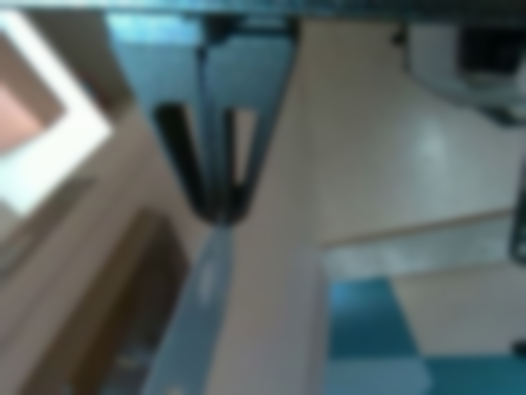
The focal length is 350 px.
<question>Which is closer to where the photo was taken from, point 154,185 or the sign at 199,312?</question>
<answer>sign at 199,312</answer>
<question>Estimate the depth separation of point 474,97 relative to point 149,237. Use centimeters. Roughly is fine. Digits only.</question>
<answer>51</answer>
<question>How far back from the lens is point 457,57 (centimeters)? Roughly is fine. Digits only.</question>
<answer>71</answer>
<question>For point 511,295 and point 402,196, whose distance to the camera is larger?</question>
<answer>point 511,295</answer>
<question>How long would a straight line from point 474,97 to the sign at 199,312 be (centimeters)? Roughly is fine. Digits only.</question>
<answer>80</answer>
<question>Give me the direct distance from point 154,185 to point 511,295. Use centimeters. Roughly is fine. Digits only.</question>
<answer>170</answer>
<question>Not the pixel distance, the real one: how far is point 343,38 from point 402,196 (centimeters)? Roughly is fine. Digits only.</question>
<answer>59</answer>
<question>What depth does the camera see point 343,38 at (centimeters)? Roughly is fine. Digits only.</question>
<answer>95</answer>
